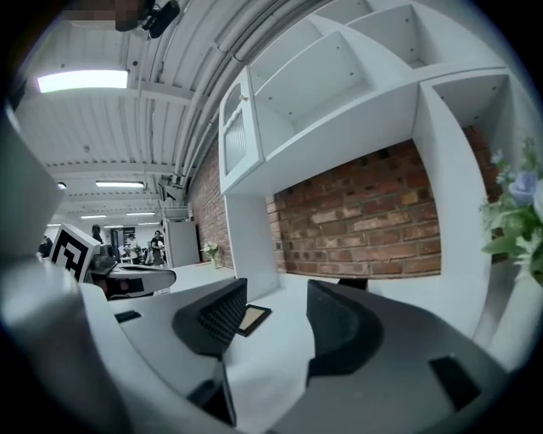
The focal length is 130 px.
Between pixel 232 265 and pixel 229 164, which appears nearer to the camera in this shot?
pixel 229 164

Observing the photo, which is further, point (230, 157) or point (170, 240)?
point (170, 240)

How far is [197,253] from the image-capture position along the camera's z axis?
6.909ft

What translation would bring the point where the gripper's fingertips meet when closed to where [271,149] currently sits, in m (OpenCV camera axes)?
(-0.005, -0.268, 0.272)

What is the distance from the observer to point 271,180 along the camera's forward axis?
0.485 metres

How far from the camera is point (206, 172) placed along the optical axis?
1.786 metres

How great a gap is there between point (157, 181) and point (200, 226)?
2.039 metres

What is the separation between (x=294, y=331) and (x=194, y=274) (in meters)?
1.245

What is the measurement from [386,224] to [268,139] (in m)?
0.498

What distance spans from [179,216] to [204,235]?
1.297 m

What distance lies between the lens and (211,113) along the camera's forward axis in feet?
3.958

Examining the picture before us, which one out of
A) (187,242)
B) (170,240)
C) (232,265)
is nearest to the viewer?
(232,265)

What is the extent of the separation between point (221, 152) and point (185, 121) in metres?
1.342

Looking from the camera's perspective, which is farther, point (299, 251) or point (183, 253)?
point (183, 253)

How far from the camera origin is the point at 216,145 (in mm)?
1488

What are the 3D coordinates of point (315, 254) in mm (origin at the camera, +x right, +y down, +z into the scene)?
(191, 178, 575)

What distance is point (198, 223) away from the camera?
89.26 inches

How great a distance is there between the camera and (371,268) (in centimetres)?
39.7

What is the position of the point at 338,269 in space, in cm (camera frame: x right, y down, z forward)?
(27.3, 22.2, 49.0)

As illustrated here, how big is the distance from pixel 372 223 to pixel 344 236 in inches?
4.66

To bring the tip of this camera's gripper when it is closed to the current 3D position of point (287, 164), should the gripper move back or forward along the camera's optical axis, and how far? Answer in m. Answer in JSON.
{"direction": "forward", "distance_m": 0.270}

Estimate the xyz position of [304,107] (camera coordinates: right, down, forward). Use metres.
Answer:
(0.131, -0.490, 0.459)

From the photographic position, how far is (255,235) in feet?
2.017

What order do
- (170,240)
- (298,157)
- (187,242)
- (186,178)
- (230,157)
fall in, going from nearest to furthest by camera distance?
(298,157)
(230,157)
(170,240)
(187,242)
(186,178)

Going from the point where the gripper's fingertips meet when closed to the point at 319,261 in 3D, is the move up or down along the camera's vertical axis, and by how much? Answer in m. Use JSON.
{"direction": "down", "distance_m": 0.153}

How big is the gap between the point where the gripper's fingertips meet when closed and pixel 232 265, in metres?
1.277

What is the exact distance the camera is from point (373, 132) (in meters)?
0.240
